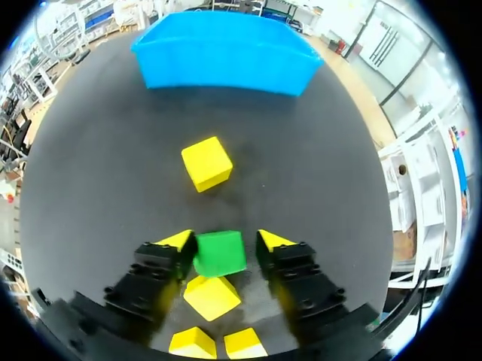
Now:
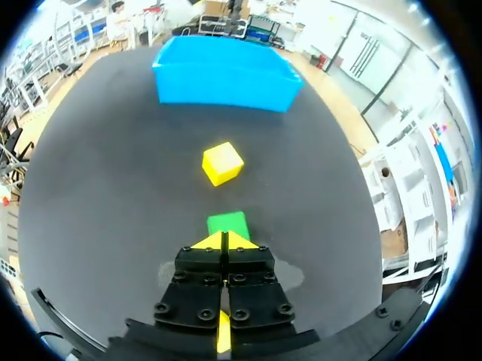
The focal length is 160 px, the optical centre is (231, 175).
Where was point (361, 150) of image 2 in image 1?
[378, 143]
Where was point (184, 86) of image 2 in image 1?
[173, 67]
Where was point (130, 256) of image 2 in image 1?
[110, 261]
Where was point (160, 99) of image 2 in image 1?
[147, 84]
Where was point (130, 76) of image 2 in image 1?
[124, 61]
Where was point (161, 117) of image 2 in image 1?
[148, 104]
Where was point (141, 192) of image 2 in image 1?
[120, 194]
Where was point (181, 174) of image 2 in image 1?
[162, 173]
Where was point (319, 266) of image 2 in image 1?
hidden
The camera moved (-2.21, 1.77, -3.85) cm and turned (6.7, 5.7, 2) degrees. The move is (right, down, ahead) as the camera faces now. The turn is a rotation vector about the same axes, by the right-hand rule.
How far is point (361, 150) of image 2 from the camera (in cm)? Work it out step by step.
In image 1: (378, 143)
Lens distortion: too large to triangulate
Depth by eye ≈ 140.4 cm
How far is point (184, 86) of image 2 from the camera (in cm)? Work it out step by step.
In image 1: (173, 67)
Lens distortion: too large to triangulate
Depth by eye ≈ 19.2 cm
